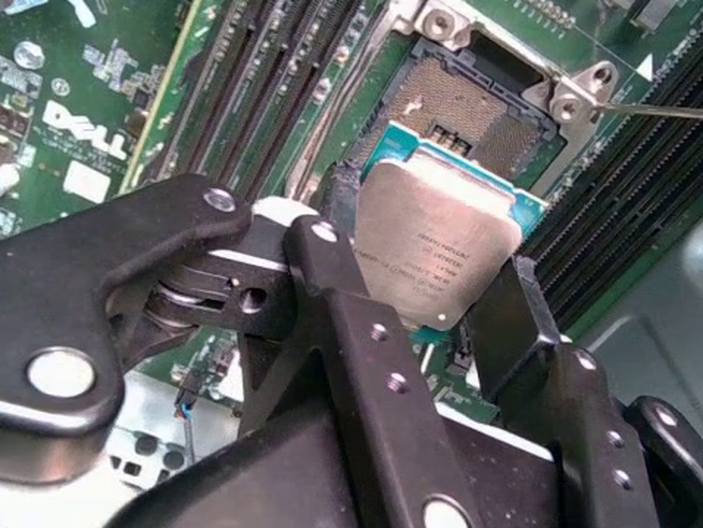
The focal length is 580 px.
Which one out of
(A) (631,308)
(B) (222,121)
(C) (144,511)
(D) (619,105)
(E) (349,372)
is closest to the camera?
(C) (144,511)

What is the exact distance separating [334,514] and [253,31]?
0.141 meters

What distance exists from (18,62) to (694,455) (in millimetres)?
199

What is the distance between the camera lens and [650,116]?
172mm

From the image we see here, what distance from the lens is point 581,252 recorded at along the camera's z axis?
20.2 cm

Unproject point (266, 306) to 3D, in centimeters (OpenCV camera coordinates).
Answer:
(-1.5, 0.8, 10.7)

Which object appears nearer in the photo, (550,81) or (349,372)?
(349,372)

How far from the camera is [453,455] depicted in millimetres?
69

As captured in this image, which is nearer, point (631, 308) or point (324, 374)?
point (324, 374)

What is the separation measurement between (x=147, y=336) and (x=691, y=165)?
0.172 meters

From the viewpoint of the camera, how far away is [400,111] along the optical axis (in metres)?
0.178

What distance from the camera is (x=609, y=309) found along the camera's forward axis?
0.713ft

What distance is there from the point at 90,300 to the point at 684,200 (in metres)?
0.186

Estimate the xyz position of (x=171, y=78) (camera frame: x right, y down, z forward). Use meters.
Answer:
(-0.045, -0.046, 0.148)

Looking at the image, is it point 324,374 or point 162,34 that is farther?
point 162,34

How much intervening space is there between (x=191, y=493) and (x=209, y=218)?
0.052 meters

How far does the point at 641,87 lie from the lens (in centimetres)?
17.3

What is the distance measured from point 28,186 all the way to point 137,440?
0.474 feet

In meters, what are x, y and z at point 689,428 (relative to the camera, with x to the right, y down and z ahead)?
(0.066, 0.032, 0.109)

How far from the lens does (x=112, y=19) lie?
6.69 inches

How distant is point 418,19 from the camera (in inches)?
6.33

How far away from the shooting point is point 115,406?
62 mm

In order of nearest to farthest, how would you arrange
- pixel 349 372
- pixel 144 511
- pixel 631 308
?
pixel 144 511 → pixel 349 372 → pixel 631 308
